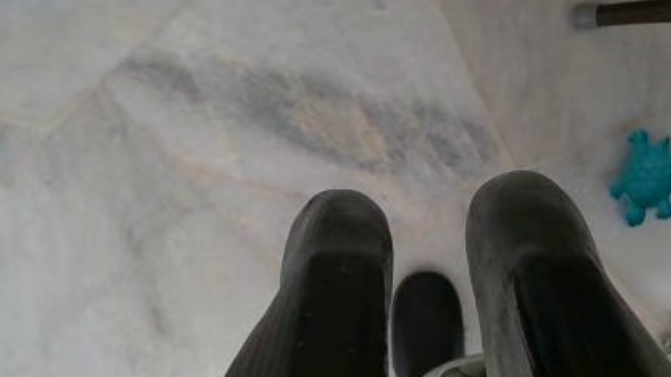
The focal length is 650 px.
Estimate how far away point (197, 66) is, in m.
0.67
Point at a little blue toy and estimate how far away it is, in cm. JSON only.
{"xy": [649, 175], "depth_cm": 63.8}
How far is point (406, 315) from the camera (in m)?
0.64
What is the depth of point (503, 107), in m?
0.66
